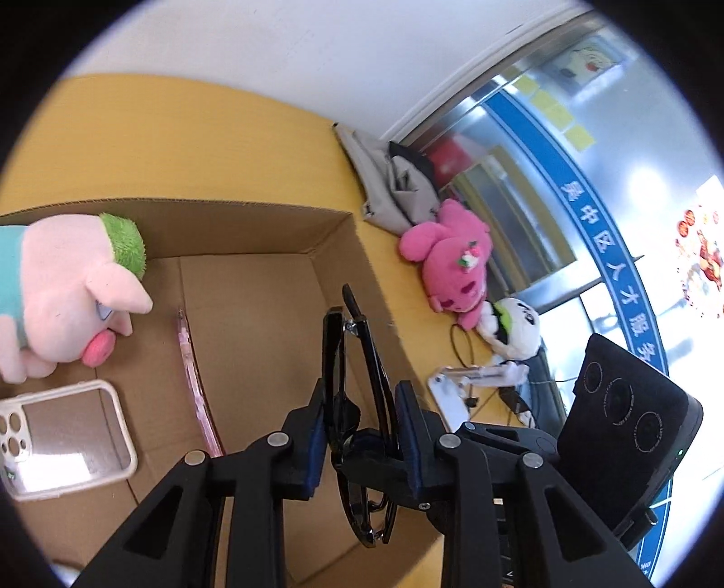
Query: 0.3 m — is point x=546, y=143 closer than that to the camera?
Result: no
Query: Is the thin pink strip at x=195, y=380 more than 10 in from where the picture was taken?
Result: no
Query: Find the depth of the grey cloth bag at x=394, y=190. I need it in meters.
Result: 0.436 m
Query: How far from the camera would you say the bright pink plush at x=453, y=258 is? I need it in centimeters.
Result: 37.1 cm
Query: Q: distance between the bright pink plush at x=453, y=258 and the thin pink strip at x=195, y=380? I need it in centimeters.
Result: 34.3 cm
